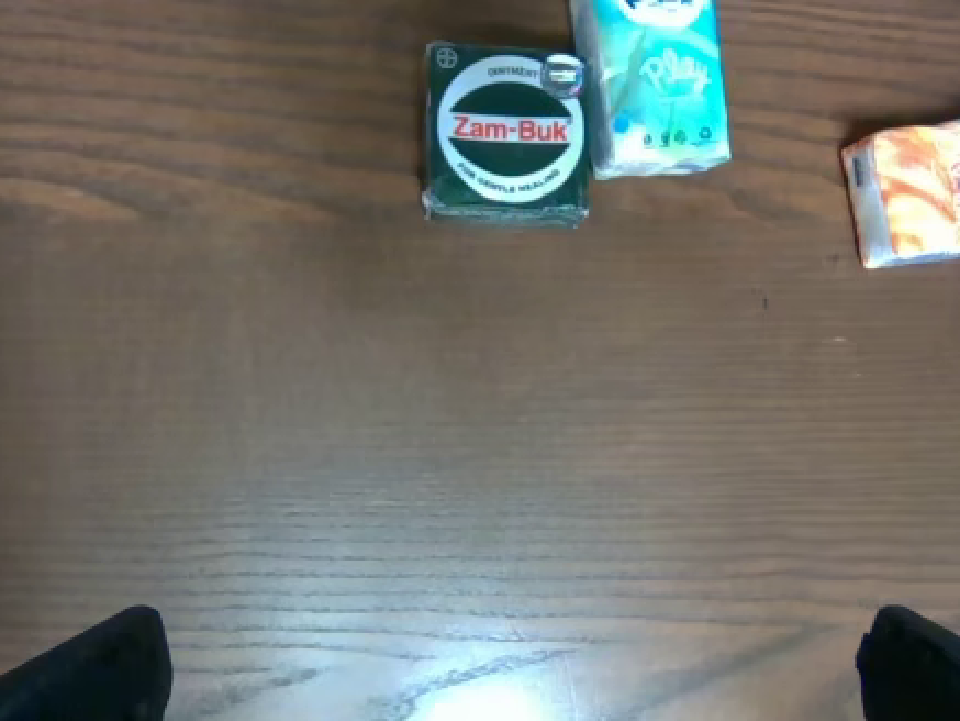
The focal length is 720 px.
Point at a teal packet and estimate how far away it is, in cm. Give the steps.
Pixel: (649, 40)
Edges: (588, 91), (724, 77)
Size in pixels = sqrt((724 - 588)^2 + (91 - 77)^2) = 137 px
Actual size ≈ 5.2 cm
Distance = focal length * actual size / size in pixels = 720 * 5.2 / 137 = 27.3 cm
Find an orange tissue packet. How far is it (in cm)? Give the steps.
Pixel: (941, 179)
Edges: (935, 125), (959, 255)
Size in pixels = sqrt((959 - 935)^2 + (255 - 125)^2) = 132 px
Actual size ≈ 5.4 cm
Distance = focal length * actual size / size in pixels = 720 * 5.4 / 132 = 29.5 cm
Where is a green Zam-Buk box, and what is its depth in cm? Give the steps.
Pixel: (508, 141)
Edges: (506, 222), (508, 48)
Size in pixels = sqrt((508 - 506)^2 + (222 - 48)^2) = 174 px
Actual size ≈ 6.5 cm
Distance = focal length * actual size / size in pixels = 720 * 6.5 / 174 = 26.9 cm
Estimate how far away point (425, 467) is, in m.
0.294
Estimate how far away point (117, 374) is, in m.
0.278
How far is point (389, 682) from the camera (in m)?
0.294
